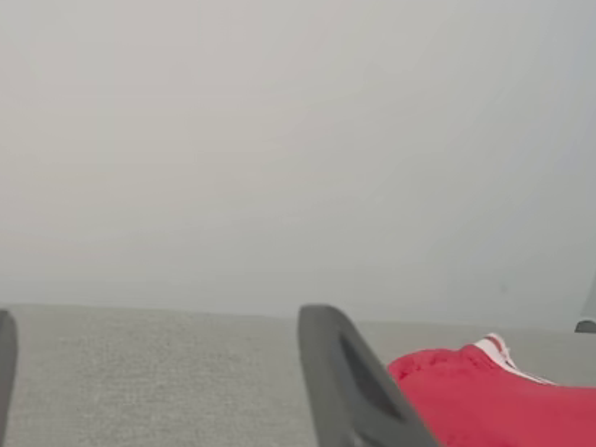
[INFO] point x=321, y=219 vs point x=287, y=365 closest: point x=287, y=365
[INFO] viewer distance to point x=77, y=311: 48 cm
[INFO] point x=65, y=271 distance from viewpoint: 67 cm
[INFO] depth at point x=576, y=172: 78 cm
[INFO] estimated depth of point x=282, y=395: 41 cm
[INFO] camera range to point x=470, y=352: 38 cm
